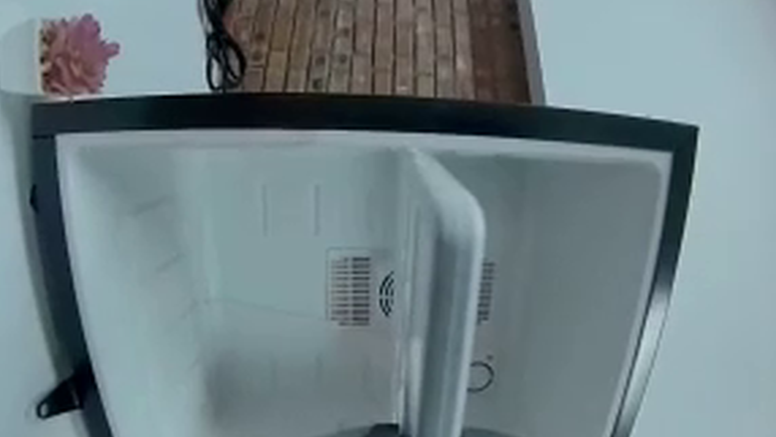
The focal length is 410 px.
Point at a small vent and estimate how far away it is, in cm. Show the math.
Pixel: (348, 270)
Edge pixels: (348, 253), (348, 327)
Apparent span = 327 - 253 = 74 px
Physical span: about 9.1 cm
Depth = focal length * physical span / apparent span = 410 * 9.1 / 74 = 50.4 cm
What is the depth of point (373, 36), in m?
1.103
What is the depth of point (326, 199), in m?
0.445
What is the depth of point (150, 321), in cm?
33.1
